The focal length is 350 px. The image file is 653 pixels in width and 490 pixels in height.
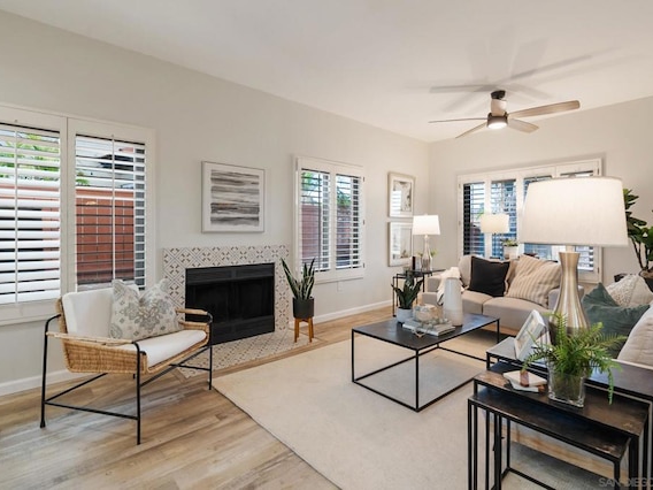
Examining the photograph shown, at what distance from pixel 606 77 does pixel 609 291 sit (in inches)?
99.5

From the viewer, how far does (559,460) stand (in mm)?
1905

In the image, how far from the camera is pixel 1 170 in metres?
2.55

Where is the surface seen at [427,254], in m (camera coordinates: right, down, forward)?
(1.49, 0.15, 5.29)

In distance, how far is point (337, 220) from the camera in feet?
16.2

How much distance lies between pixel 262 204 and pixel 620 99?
4544mm

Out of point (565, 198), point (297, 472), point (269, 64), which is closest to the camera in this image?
point (565, 198)

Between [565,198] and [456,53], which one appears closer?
[565,198]

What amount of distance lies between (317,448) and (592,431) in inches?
52.4

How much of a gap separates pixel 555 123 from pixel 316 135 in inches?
133

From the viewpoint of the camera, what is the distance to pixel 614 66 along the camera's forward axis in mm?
3536

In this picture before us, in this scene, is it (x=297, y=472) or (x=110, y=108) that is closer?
(x=297, y=472)

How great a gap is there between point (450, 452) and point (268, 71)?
358 cm

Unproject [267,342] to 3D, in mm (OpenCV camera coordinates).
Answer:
(-656, 1070, 3876)

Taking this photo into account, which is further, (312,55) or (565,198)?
(312,55)

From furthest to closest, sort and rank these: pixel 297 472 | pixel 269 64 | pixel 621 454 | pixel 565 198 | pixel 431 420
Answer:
pixel 269 64
pixel 431 420
pixel 297 472
pixel 565 198
pixel 621 454

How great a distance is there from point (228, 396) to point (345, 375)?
981 mm

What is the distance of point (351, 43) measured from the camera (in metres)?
3.05

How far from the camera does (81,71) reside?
9.53 ft

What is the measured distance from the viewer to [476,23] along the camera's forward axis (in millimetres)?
2777

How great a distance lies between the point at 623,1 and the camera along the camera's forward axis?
2.53 meters

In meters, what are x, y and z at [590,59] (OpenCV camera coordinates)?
(2.47, -1.74, 3.38)

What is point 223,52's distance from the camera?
10.5ft
